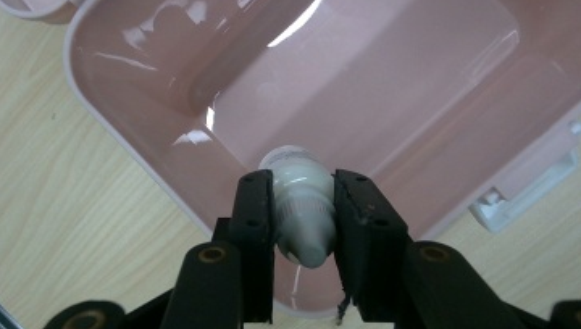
Between the pale bottle seen at (304, 212) and the surface at (515, 4), the object deeper in the scene is the surface at (515, 4).
Seen from the camera, the surface at (538, 124) lies at a depth of 14 cm.
The straight-line distance between the pale bottle seen at (304, 212) and the surface at (368, 297) is 3 cm.
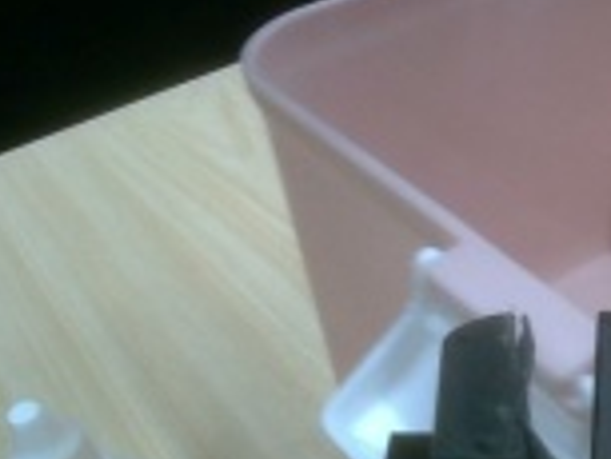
Between the surface at (229, 349) and the latch seen at (405, 381), the object deeper in the scene is the surface at (229, 349).
Seen from the camera, the surface at (601, 133) lies at a depth of 28 cm.
The straight-line distance between the surface at (201, 409) and the latch seen at (405, 381) is 16 cm.
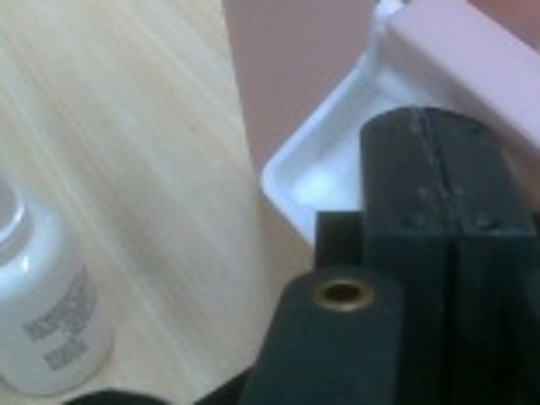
Between the surface at (382, 327) and the surface at (171, 250), the object deeper in the scene is the surface at (171, 250).
Seen from the camera, the surface at (372, 154) lies at a depth of 8 cm.
The straight-line distance between the surface at (157, 344) and the surface at (382, 327) is 16 cm.
